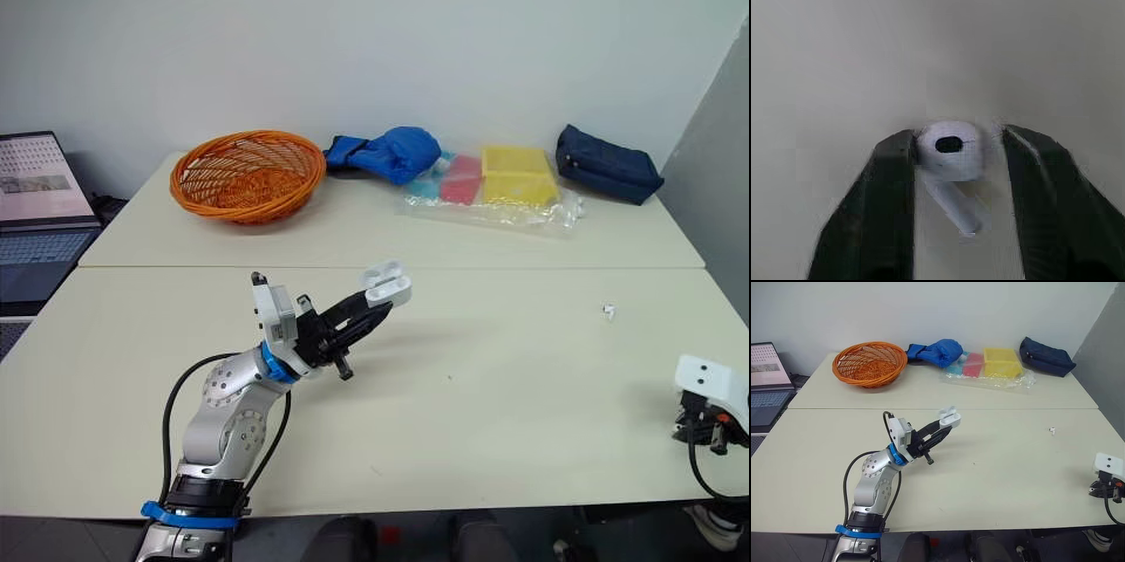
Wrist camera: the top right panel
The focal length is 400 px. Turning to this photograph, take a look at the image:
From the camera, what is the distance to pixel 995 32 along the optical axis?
0.097 m

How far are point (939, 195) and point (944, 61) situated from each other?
35mm

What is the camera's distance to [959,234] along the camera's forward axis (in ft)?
0.380

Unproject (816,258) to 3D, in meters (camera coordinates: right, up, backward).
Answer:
(-0.020, -0.019, -0.066)

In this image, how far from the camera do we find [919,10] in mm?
96

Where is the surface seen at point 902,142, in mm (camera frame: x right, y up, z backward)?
(-8, 0, -84)

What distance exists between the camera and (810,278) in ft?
0.211

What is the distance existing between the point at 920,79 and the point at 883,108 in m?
0.013

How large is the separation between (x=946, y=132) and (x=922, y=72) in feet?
0.058

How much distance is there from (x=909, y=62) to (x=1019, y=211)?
0.150ft

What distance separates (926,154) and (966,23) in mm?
34

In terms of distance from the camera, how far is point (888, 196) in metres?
0.073

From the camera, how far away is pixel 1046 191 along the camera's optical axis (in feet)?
0.234

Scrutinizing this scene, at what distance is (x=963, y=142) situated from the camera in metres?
0.099

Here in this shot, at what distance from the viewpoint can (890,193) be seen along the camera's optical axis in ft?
0.239

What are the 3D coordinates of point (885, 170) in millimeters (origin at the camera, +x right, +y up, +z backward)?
(-10, -6, -77)

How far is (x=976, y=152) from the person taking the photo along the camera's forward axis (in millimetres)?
102
